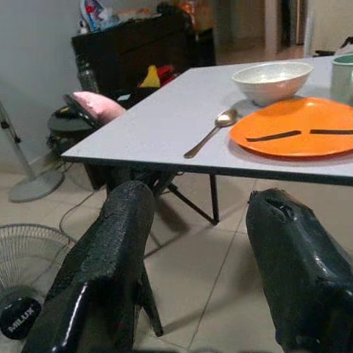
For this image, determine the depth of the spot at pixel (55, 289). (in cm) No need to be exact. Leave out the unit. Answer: 6
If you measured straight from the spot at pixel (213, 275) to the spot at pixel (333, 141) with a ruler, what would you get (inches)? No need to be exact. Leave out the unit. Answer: 31
